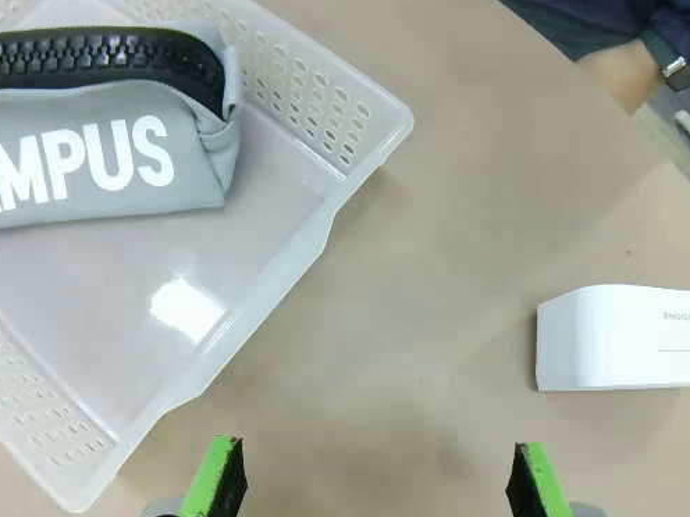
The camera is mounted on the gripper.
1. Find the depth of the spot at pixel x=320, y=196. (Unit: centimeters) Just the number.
27.5
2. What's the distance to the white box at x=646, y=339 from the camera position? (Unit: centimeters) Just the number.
20.4
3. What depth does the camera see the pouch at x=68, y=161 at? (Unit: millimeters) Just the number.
215
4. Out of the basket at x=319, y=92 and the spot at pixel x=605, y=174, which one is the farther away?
spot at pixel x=605, y=174
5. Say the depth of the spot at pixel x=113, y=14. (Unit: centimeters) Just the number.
28.7
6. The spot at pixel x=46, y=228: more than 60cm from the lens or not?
no
